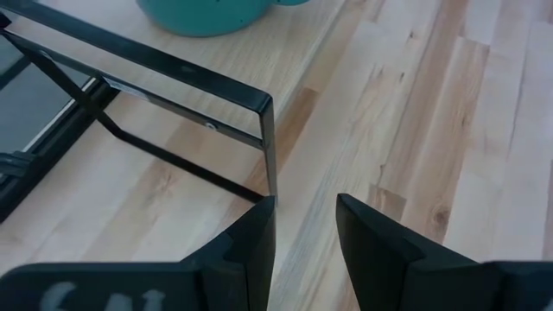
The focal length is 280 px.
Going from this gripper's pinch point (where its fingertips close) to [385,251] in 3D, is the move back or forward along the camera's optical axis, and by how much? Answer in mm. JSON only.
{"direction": "back", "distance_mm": 43}

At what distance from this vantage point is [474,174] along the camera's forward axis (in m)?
0.304

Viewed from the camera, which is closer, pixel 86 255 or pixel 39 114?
pixel 86 255

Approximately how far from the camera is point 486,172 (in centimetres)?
30.5

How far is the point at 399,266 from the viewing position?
61mm

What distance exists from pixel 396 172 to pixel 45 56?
12.78 inches

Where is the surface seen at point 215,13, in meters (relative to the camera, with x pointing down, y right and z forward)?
(-0.087, -0.038, 0.167)

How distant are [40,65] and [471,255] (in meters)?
0.403

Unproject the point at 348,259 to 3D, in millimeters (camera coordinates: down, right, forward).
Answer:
(33, 23, 92)

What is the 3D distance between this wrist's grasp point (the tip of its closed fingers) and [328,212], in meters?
0.184

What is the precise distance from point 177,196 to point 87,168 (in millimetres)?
109

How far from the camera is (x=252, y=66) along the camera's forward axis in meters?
0.174

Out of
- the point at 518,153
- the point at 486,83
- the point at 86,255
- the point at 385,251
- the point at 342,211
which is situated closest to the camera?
the point at 385,251

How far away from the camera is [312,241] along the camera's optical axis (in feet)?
0.896

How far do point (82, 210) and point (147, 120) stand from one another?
11.8 centimetres

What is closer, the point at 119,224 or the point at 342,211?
the point at 342,211

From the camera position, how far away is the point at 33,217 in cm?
28.1

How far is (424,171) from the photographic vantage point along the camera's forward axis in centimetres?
30.5

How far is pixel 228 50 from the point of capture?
0.179 meters

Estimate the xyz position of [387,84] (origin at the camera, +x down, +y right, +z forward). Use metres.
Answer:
(-0.095, 0.138, 0.356)

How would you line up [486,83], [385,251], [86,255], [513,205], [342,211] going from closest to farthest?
[385,251] → [342,211] → [86,255] → [513,205] → [486,83]

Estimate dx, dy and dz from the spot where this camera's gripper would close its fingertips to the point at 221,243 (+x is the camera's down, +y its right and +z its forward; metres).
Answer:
(0.001, -0.024, -0.042)

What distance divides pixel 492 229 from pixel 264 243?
0.302 m

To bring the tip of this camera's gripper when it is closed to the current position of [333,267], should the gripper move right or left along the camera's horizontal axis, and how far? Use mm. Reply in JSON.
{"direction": "right", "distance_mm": 41}

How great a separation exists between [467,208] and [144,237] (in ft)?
1.077

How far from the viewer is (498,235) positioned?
0.904 ft

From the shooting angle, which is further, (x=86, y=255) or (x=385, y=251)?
(x=86, y=255)
